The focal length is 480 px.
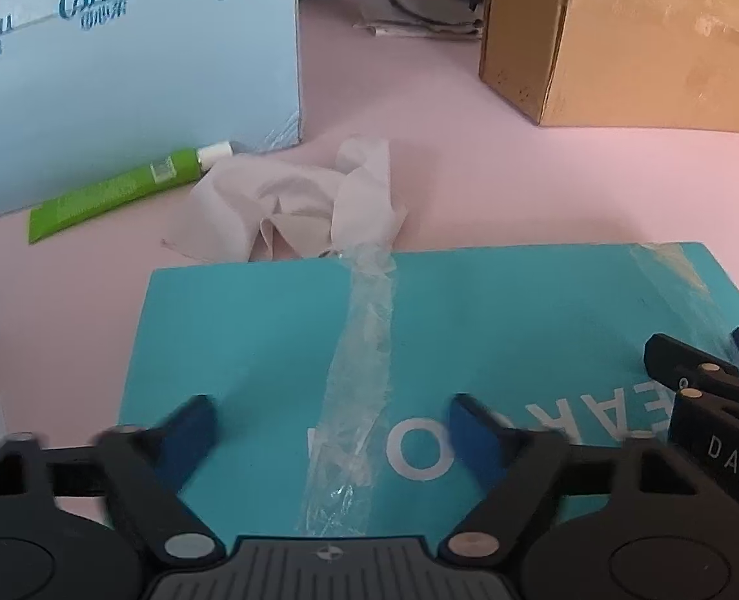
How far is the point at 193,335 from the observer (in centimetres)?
18.1

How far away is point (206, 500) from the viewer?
0.135 metres

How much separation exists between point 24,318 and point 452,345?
8.83 inches

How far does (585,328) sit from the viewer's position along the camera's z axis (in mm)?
191

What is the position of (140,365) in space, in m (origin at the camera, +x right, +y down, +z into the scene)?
(-0.087, 0.025, 0.169)

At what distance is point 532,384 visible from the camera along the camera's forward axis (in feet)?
0.563

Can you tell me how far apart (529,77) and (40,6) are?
382mm

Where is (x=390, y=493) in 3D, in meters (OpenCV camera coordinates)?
(0.007, 0.060, 0.142)

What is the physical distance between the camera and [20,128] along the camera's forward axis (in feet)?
0.800

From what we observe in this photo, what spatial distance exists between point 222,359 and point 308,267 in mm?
57

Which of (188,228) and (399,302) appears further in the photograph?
(188,228)

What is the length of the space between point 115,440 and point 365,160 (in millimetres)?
228

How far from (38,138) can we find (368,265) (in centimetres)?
24.2

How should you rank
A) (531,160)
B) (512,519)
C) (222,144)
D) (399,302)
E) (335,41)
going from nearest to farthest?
(512,519) < (399,302) < (222,144) < (531,160) < (335,41)

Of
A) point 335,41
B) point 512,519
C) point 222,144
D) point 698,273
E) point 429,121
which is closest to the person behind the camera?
point 512,519

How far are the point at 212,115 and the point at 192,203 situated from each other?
0.074 meters

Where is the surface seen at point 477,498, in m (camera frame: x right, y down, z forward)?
(0.035, 0.062, 0.141)

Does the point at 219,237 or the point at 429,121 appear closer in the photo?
the point at 219,237

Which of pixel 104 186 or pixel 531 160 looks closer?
pixel 104 186

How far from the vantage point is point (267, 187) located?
265mm

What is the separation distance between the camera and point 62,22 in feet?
0.690

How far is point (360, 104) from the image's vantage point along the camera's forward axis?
15.85 inches

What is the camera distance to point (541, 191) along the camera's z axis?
12.61 inches
